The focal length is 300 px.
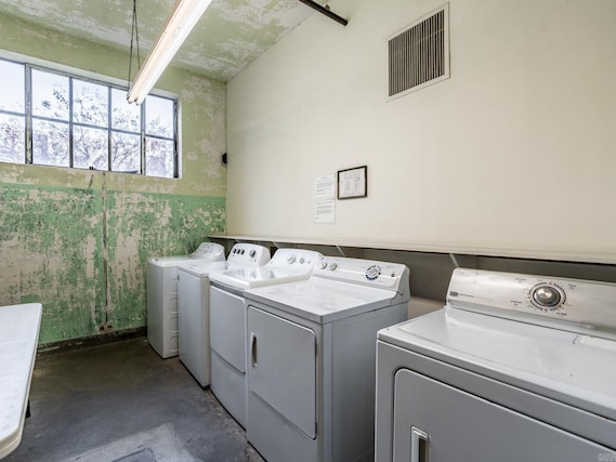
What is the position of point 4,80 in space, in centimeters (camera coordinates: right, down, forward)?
(-283, -140, 269)

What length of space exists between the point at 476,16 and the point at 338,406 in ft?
6.84

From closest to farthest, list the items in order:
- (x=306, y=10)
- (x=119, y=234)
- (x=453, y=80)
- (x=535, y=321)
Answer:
(x=535, y=321) < (x=453, y=80) < (x=306, y=10) < (x=119, y=234)

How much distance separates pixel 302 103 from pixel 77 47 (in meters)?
2.37

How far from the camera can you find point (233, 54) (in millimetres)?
3289

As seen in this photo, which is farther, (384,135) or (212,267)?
(212,267)

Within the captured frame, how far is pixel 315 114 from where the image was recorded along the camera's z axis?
2619mm

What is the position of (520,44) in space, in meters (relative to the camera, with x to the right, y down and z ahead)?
(1.02, -0.90, 1.51)

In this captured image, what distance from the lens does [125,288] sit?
10.5 feet

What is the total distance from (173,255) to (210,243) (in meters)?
0.48

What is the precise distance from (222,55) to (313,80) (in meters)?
1.34

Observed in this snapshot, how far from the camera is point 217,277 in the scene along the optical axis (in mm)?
2182

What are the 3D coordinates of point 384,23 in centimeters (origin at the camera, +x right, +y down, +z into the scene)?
(51, -141, 208)

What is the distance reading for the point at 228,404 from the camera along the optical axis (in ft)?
6.74

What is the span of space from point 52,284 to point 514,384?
360 centimetres

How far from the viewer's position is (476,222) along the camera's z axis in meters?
1.67

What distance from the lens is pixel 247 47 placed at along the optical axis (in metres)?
3.16

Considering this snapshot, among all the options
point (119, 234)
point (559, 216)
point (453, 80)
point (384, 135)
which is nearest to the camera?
point (559, 216)

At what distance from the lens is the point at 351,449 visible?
1.43 metres

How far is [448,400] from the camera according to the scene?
899mm

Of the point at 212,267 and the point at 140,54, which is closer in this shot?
the point at 212,267

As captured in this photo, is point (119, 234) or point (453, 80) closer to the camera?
point (453, 80)

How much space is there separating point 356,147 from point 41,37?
3.17 meters
